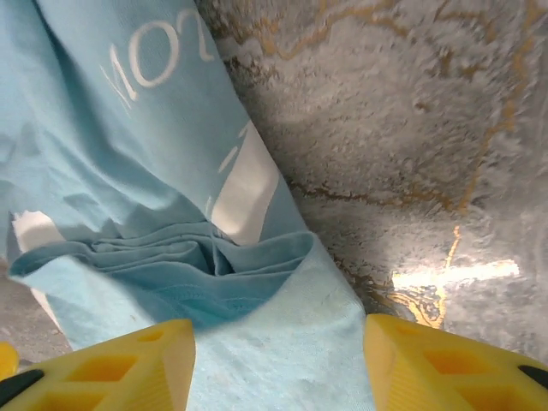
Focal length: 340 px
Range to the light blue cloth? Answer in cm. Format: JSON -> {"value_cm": 11.8}
